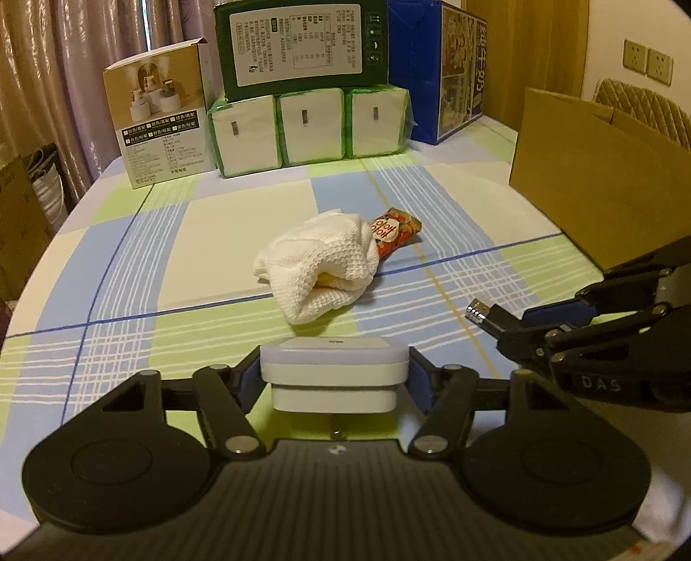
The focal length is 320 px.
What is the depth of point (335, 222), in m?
0.219
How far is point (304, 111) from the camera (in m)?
0.350
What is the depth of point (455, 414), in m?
0.071
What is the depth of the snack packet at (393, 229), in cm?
27.7
